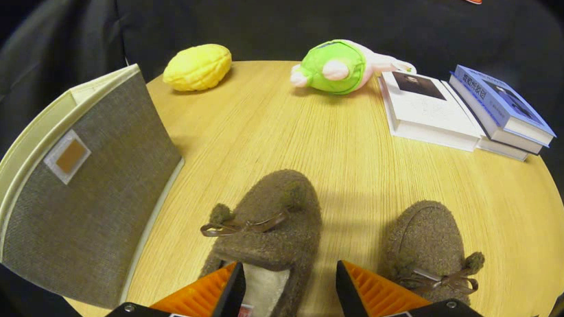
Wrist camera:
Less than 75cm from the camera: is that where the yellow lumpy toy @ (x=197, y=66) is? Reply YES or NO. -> YES
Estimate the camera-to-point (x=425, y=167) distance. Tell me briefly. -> 27.9cm or so.
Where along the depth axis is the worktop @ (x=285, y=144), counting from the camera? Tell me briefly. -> The camera is 33.8cm from the worktop @ (x=285, y=144).
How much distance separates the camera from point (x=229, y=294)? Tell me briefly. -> Looks like 9.3cm.
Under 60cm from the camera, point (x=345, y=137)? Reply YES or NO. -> YES
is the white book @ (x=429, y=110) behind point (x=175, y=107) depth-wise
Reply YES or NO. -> NO
